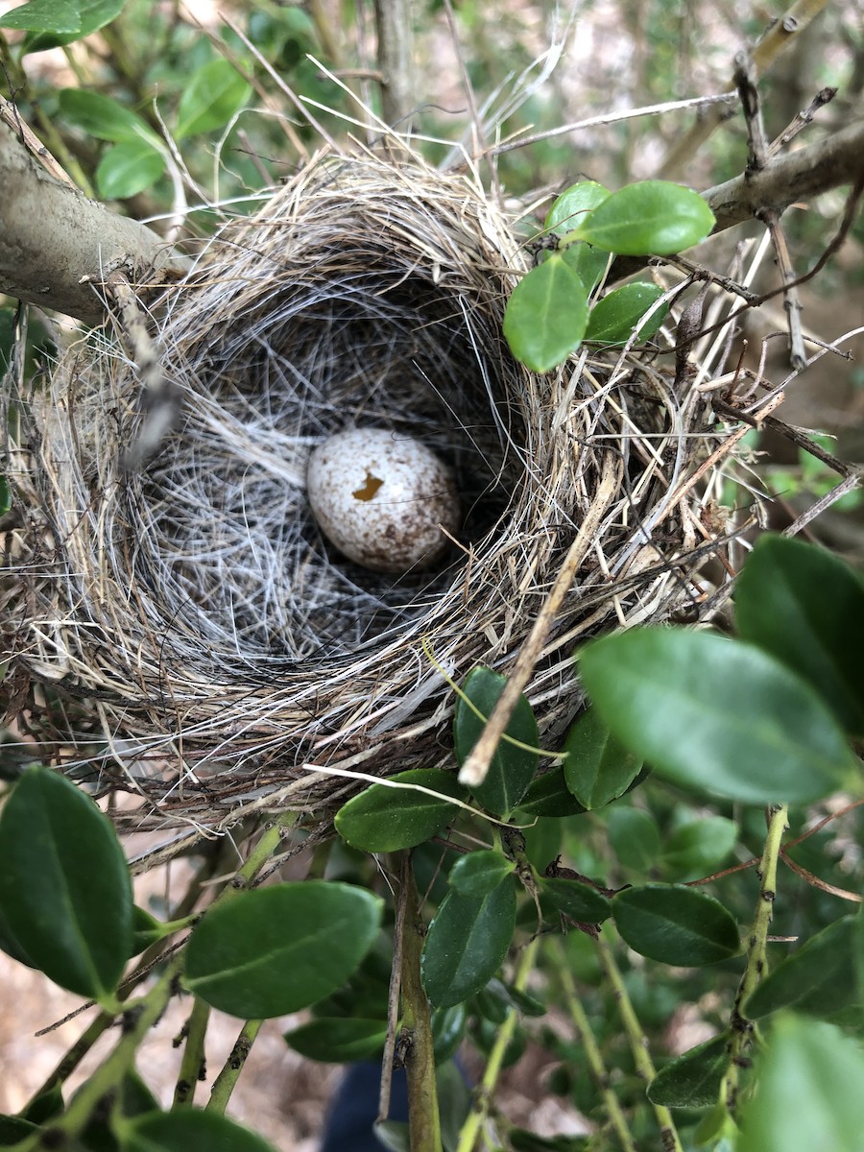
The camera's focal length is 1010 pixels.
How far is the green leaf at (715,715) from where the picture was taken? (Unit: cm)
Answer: Approx. 9.0 cm
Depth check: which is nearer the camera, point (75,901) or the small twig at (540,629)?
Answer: Point (75,901)
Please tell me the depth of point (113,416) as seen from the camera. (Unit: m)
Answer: Approx. 0.201 m
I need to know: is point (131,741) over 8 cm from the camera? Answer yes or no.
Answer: Yes
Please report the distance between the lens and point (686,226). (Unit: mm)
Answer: Approx. 132 mm
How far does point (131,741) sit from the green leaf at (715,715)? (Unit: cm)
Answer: Approx. 11.8 cm
